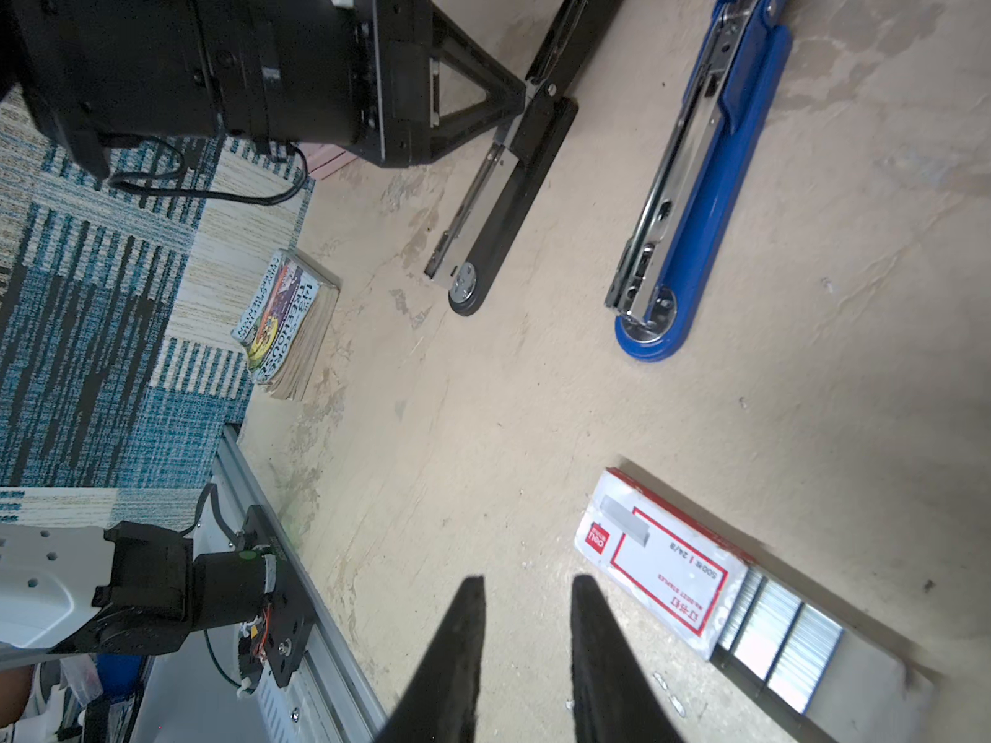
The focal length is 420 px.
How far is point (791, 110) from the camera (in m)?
0.186
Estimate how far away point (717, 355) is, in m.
0.187
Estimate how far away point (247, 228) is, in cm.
61.1
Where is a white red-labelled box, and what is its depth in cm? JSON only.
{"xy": [664, 558], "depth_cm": 17.3}
